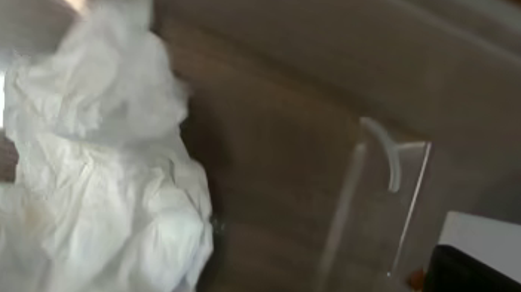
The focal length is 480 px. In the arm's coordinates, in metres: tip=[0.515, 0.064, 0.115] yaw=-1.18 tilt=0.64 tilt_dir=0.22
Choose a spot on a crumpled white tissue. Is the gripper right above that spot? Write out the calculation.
Crumpled white tissue: pixel (101, 188)
Where the gripper would land: (166, 231)
Offset right in the picture: about -0.023 m
Offset up in the picture: about 0.015 m
Picture right, in the arm's axes = (cos(yaw), sin(yaw)) = (cos(-1.18), sin(-1.18)) = (0.381, -0.925)
Picture up, in the arm's axes = (-sin(yaw), cos(yaw)) = (0.925, 0.381)
Move = offset right * picture right + offset up * picture up = -0.023 * (0.381, -0.925) + 0.015 * (0.925, 0.381) = (0.005, 0.027) m
New position = tip + move = (0.515, 0.064) + (0.005, 0.027) = (0.520, 0.091) m
Length of the move = sqrt(0.005^2 + 0.027^2) = 0.027 m
Lined up (within 0.02 m)? 0.027 >= 0.02, so no
